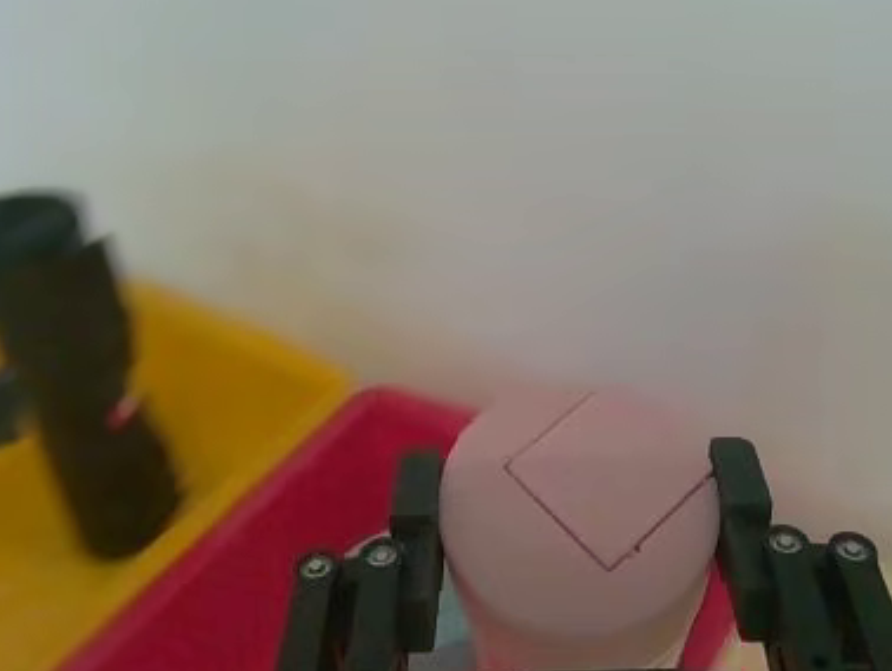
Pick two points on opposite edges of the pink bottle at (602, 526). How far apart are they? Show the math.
Physical span ≈ 4.6 cm
Opposite edges: (445, 539), (716, 518)
Apparent span = √((716 − 445)² + (539 − 518)²) = 272 px
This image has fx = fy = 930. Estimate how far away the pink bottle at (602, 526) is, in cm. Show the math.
Distance from the camera = focal length × physical span / apparent span = 930 × 4.6 / 272 = 15.7 cm
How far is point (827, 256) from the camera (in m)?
0.338
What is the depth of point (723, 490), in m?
0.158
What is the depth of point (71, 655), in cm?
25.7
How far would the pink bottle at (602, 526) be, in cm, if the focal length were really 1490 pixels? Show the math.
Distance from the camera = focal length × physical span / apparent span = 1490 × 4.6 / 272 = 25.2 cm
